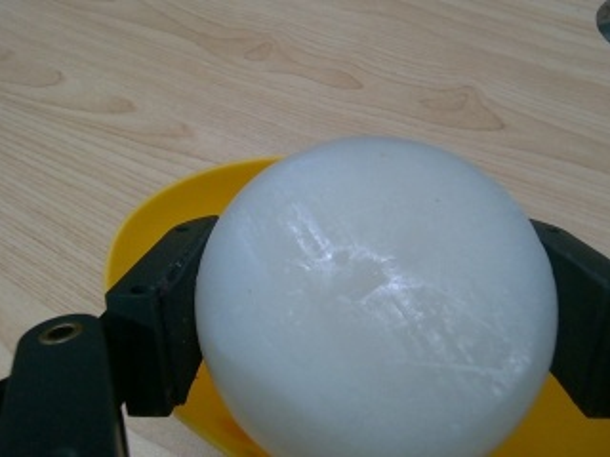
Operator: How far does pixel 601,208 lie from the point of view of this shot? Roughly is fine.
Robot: Roughly 16 cm.
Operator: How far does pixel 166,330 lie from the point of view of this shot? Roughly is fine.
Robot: Roughly 7 cm.
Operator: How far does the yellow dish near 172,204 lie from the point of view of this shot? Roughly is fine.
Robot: Roughly 12 cm.
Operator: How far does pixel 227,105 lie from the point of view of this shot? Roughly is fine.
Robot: Roughly 20 cm.
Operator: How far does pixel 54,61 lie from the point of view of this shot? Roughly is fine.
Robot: Roughly 23 cm.
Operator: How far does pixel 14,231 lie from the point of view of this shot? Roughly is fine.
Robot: Roughly 18 cm.
